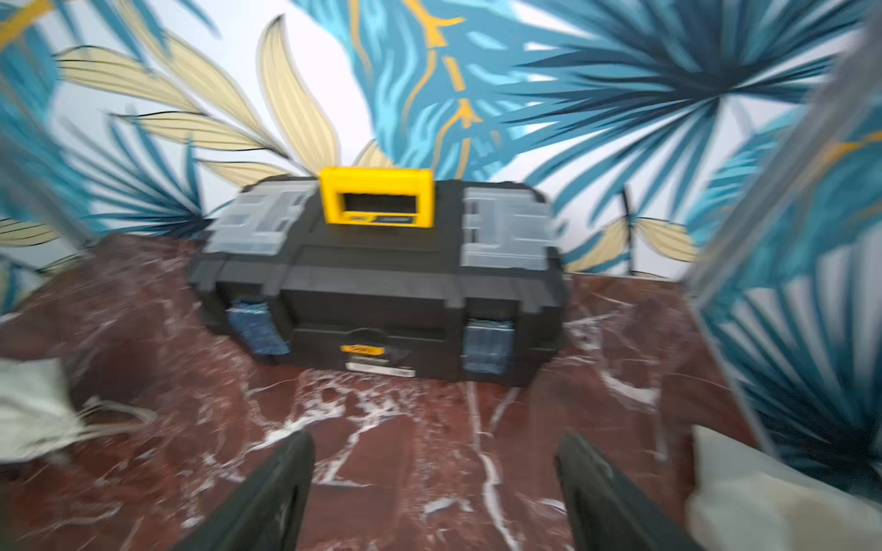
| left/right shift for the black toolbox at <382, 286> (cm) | left by 5.2 |
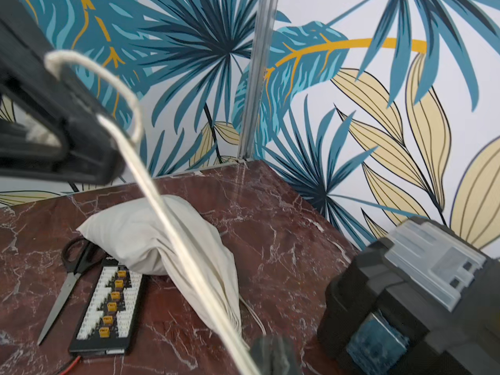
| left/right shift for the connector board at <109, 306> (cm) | left by 22.3 |
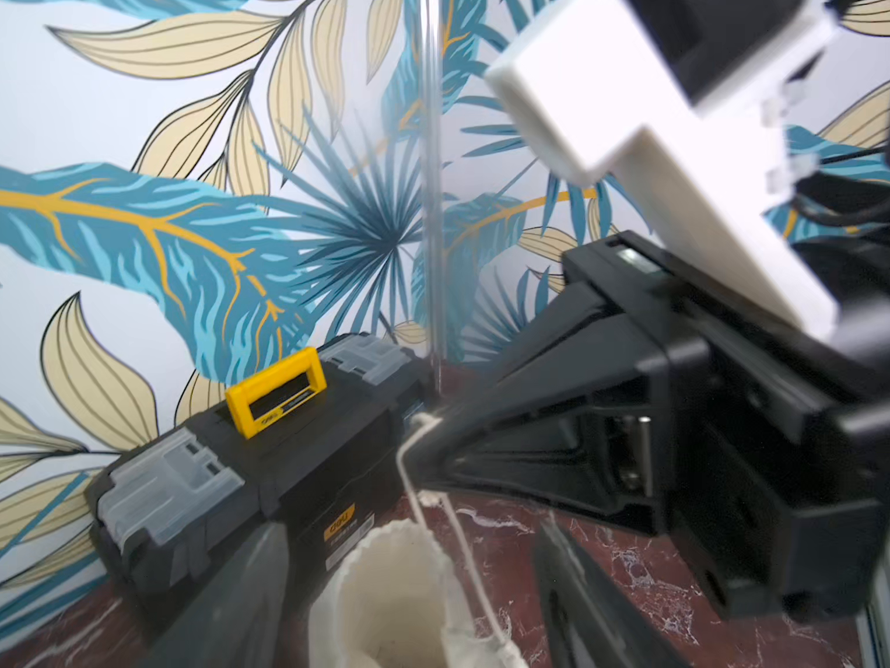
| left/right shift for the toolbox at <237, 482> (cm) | left by 17.0 |
